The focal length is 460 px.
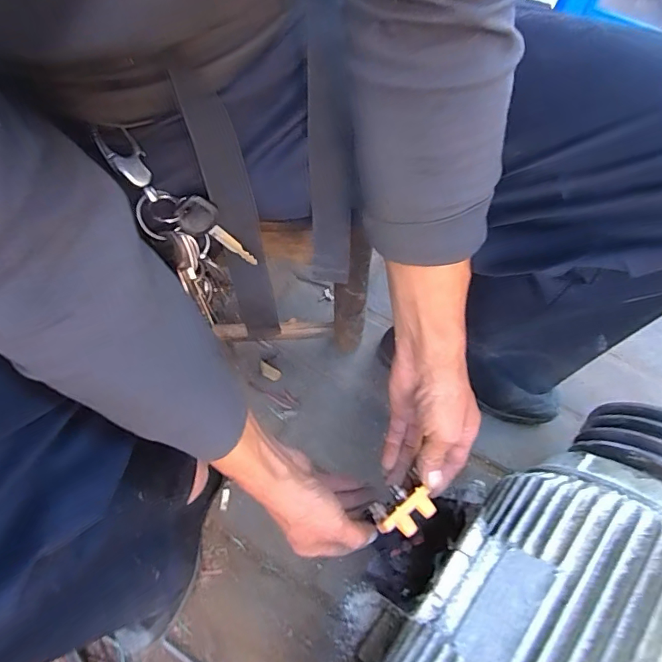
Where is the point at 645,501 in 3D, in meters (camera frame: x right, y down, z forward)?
(0.271, 0.148, 0.399)

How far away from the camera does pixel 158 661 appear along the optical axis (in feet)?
1.782

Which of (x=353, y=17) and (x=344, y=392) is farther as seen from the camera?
(x=344, y=392)

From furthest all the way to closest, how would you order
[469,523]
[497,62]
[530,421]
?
[530,421], [469,523], [497,62]

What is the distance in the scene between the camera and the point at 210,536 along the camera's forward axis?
1.978ft

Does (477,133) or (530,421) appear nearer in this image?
(477,133)

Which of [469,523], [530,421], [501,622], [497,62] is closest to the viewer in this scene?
[497,62]

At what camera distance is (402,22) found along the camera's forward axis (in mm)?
236

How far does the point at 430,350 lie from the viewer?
1.228 feet

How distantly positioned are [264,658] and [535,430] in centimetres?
45.8

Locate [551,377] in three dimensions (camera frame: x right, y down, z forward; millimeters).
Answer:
(243, 51, 509)

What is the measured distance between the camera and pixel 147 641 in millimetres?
525

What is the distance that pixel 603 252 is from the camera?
0.946 ft

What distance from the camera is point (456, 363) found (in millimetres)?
377

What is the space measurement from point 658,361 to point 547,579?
50.5 centimetres

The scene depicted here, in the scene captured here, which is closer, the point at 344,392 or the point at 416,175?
the point at 416,175

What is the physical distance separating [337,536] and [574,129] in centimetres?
36.7

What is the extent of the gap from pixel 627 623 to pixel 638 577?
35 millimetres

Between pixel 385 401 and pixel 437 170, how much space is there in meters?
0.465

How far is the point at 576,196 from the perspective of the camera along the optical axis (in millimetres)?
289

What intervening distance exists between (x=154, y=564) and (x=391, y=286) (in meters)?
0.340

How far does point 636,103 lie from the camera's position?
10.10 inches

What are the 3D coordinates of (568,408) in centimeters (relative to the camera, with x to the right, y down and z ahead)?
(34.6, 11.4, 67.5)
